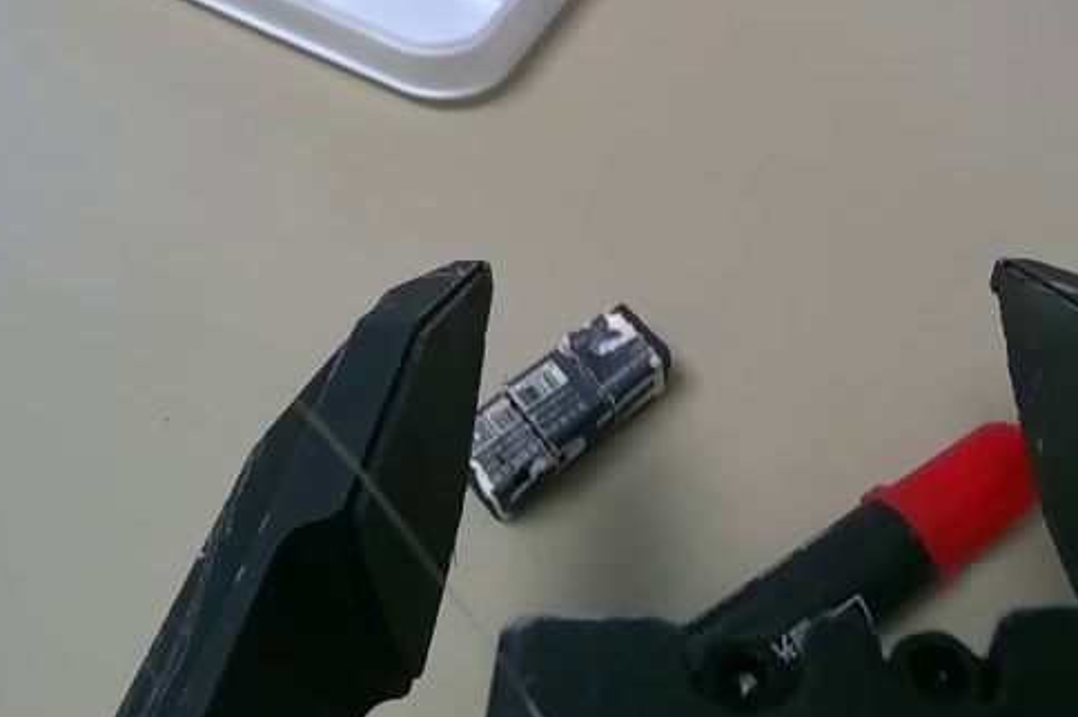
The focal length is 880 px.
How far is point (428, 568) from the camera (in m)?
0.095
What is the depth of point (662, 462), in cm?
16.8
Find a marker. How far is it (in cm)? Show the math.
Position in the image: (943, 495)
Edges: (845, 518), (906, 603)
Apparent size = √((906 − 845)² + (603 − 518)²) = 105 px
Real size ≈ 1.8 cm
Distance = focal length × real size ÷ apparent size = 880 × 1.8 ÷ 105 = 15.1 cm
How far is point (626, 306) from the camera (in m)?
0.174
